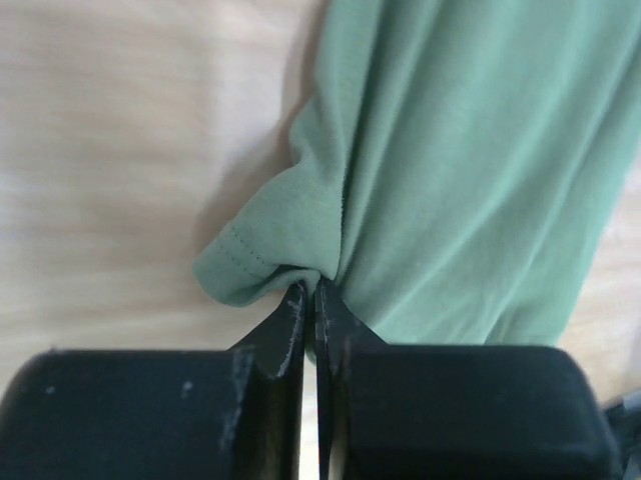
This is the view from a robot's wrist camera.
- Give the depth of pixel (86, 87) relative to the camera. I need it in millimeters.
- 107 mm.
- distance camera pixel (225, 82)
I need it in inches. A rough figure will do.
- 5 in.
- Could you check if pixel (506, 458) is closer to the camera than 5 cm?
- Yes.
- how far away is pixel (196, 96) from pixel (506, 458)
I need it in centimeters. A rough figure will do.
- 12 cm.
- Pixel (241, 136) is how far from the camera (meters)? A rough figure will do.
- 0.13 m.
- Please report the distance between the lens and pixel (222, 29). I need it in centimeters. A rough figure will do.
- 12 cm.
